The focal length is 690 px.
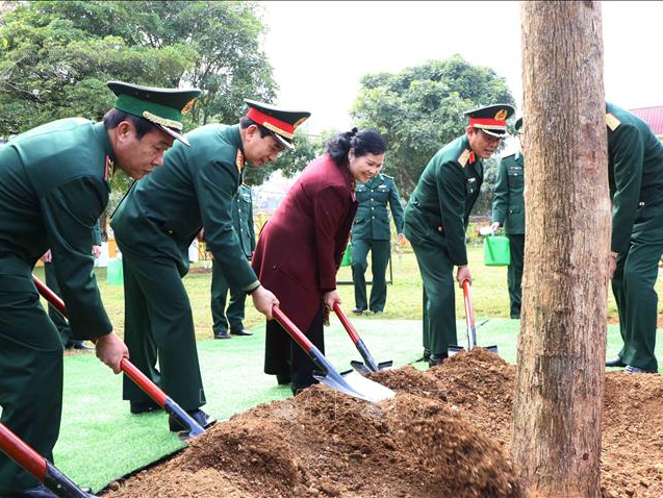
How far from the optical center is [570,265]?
234 centimetres

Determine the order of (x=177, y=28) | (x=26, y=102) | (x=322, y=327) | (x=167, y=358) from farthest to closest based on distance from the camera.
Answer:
1. (x=177, y=28)
2. (x=26, y=102)
3. (x=322, y=327)
4. (x=167, y=358)

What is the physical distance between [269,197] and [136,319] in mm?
37131

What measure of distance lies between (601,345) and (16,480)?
2.14 meters

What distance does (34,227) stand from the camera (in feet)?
8.21

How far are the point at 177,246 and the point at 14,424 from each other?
1.52m

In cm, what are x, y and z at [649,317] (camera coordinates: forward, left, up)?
(454, -209, -45)

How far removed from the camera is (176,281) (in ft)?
12.1

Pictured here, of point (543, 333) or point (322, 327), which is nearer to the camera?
point (543, 333)

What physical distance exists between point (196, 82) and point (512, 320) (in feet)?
43.7

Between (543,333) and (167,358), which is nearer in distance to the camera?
(543,333)

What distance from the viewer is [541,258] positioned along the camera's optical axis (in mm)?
2393

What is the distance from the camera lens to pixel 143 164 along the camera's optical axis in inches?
108

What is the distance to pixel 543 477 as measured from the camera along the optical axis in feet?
8.03

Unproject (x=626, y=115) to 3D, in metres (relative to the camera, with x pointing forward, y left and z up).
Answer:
(4.27, -1.82, 0.83)

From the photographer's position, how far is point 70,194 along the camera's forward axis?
2428mm

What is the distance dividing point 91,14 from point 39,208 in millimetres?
16193

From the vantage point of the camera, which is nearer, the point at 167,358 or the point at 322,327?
the point at 167,358

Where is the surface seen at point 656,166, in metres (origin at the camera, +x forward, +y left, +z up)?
(4.56, -2.14, 0.55)

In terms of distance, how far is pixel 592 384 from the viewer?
242cm

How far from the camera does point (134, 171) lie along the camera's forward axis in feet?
9.05

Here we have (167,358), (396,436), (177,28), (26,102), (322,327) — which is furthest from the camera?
(177,28)

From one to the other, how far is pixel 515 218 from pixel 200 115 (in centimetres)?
1302
